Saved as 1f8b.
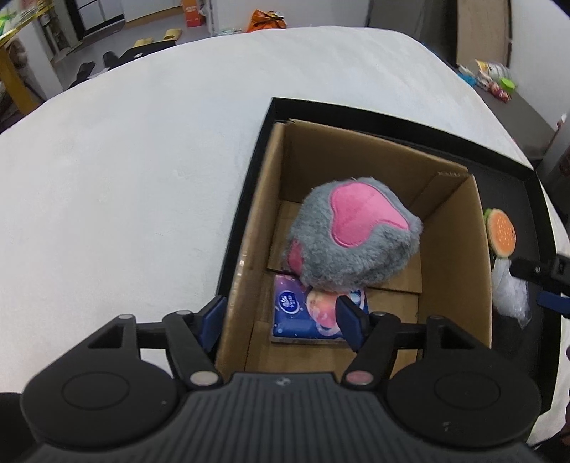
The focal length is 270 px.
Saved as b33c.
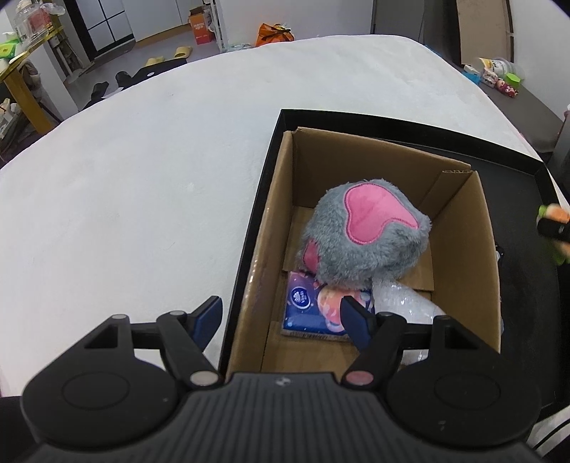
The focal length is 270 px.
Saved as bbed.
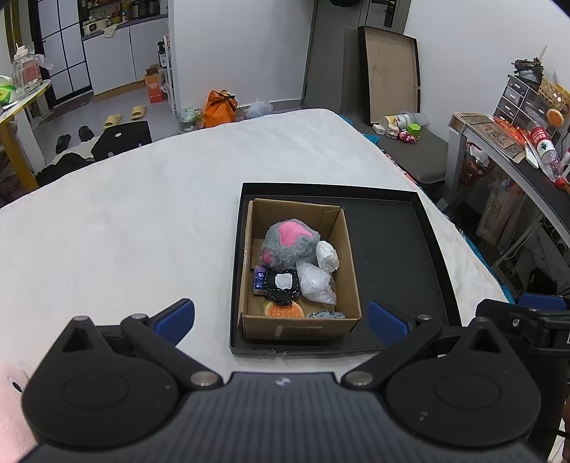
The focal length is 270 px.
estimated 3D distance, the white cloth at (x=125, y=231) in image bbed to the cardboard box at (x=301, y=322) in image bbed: 39.6 centimeters
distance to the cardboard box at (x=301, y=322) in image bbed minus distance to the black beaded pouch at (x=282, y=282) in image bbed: -6.6 centimeters
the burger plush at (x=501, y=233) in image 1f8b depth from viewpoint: 20.6 centimeters
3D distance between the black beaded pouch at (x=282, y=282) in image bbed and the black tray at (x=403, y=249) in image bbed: 27.4 centimeters
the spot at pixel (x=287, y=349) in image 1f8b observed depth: 17.7 centimeters
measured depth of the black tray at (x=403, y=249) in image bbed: 49.0 centimeters
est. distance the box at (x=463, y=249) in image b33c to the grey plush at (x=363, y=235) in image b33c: 8.3 centimeters
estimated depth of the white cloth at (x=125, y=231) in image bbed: 47.1 centimeters
